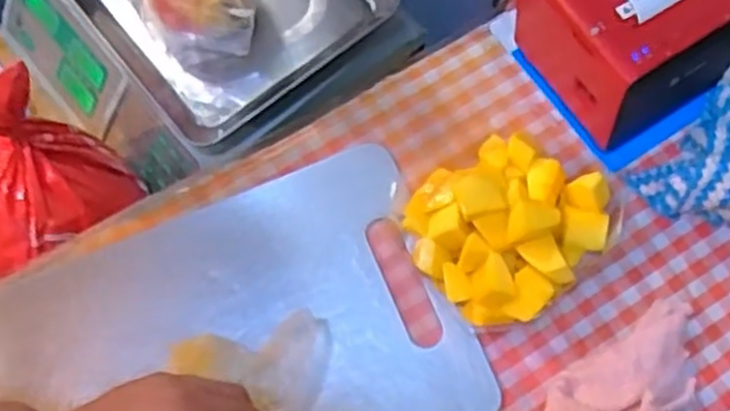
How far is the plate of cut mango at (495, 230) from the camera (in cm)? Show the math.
Edges: (460, 312), (602, 172)
Physical size ≈ 14.7 cm
Size in the image = √((602 − 460)² + (312 − 172)²) = 199 px
Focal length ≈ 810 px
Depth = focal length × physical size ÷ size in the image = 810 × 14.7 ÷ 199 = 59.8 cm
